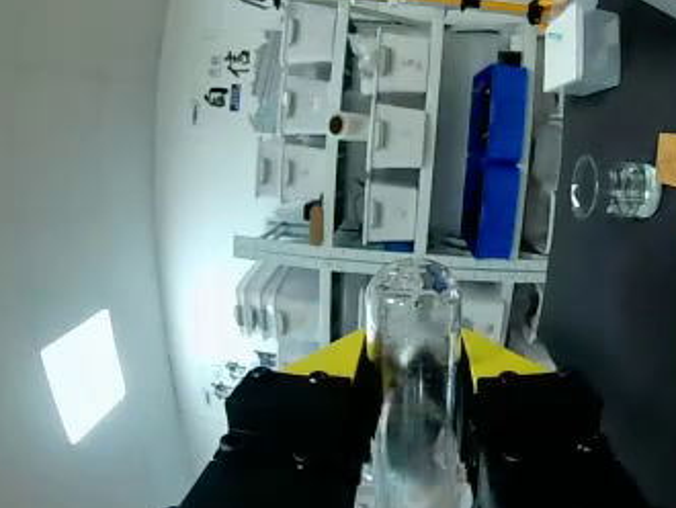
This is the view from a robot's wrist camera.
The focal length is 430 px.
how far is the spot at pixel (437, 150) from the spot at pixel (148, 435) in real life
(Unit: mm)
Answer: Roughly 2769mm in a straight line.
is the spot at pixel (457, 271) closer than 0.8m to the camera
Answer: no
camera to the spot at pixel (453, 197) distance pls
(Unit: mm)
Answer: Estimated at 2329mm.
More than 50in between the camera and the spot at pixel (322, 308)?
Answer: yes
